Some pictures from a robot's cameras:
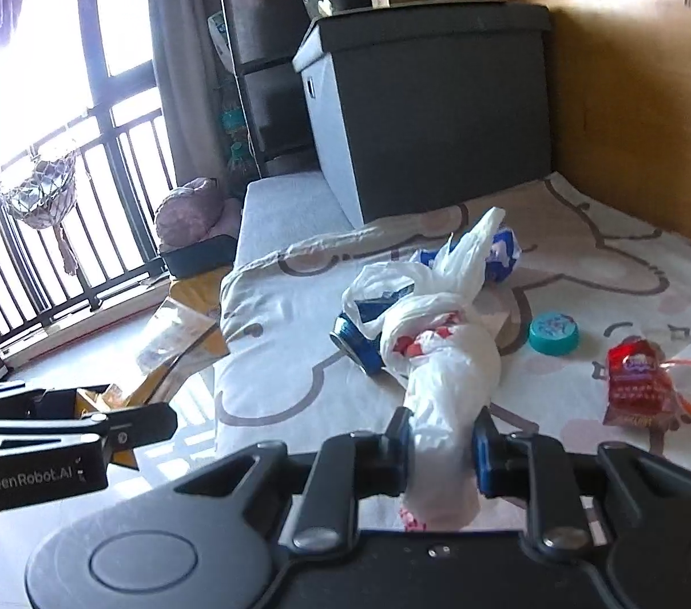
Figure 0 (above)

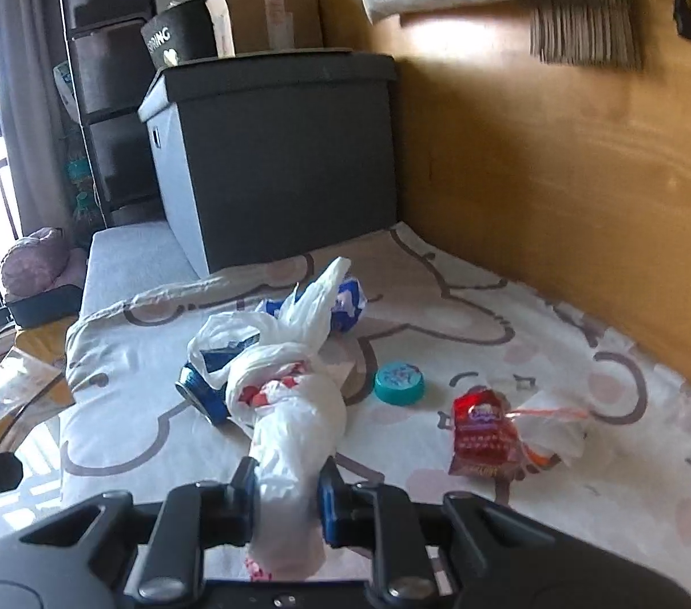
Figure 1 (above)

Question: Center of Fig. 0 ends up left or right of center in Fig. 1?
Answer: left

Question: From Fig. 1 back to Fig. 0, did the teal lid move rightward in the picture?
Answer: yes

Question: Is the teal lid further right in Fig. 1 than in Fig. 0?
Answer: no

